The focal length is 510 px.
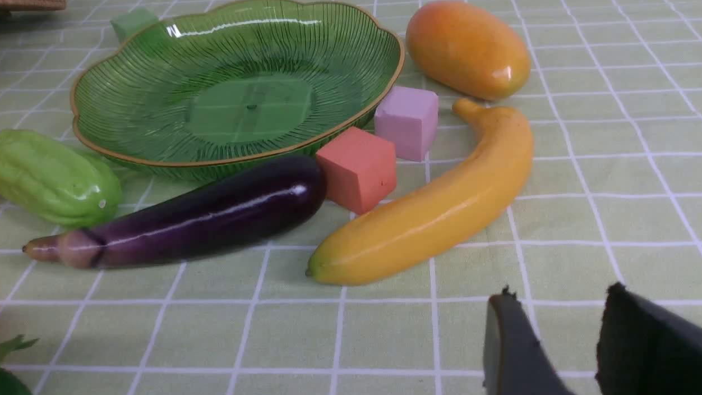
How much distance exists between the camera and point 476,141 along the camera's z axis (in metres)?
0.33

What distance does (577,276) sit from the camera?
265 mm

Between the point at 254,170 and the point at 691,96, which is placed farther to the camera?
the point at 691,96

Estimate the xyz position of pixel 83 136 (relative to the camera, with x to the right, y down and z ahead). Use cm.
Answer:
(-17.7, -4.0, 34.5)

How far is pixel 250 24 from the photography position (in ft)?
1.58

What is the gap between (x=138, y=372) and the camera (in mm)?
251

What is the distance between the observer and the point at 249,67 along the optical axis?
47.4 cm

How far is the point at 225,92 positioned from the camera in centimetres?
44.8

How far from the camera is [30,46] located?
0.56 metres

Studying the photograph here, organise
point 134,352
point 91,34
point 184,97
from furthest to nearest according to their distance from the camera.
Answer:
point 91,34 → point 184,97 → point 134,352

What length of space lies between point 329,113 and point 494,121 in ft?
0.45

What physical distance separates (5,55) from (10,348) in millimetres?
439

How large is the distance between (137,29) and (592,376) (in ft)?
1.56

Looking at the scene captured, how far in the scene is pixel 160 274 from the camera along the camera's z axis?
297 mm

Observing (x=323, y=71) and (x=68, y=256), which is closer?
(x=68, y=256)

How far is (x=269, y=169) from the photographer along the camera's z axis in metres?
0.29

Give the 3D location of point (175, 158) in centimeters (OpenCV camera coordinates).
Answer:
(-12.9, -2.9, 37.9)

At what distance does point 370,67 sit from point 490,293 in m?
0.24

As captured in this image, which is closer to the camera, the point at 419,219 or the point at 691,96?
the point at 419,219

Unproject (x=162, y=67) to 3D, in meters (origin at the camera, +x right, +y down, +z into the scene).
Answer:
(-0.166, -0.114, 0.457)

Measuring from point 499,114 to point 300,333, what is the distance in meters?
0.19

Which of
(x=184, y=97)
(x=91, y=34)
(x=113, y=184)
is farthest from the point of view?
(x=91, y=34)

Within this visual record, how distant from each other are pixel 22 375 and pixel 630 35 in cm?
51.4
